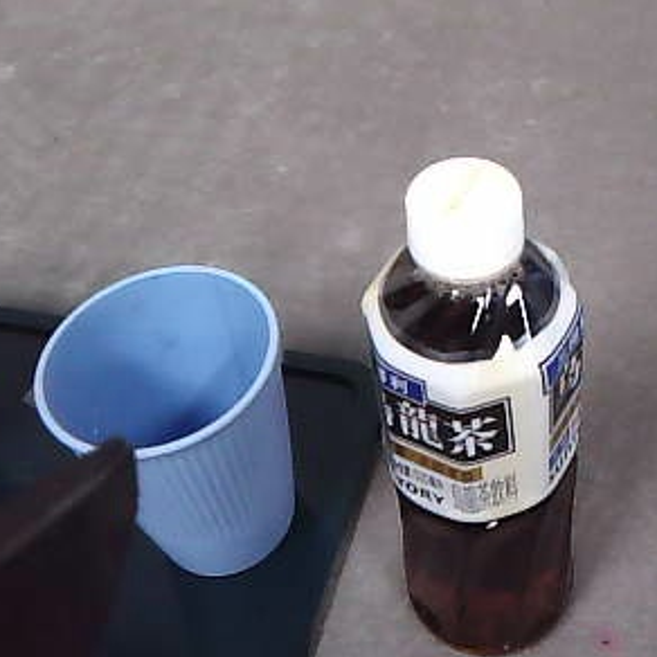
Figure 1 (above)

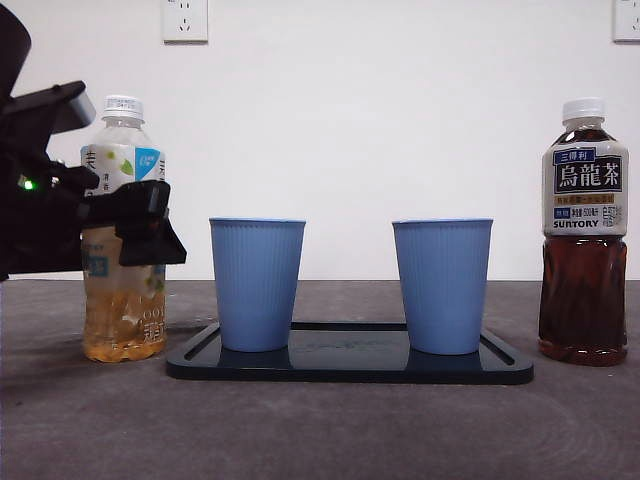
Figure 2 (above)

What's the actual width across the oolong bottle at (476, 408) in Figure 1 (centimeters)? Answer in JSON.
{"result_cm": 5.8}
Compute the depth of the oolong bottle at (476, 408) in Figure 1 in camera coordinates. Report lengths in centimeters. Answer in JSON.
{"result_cm": 27.0}
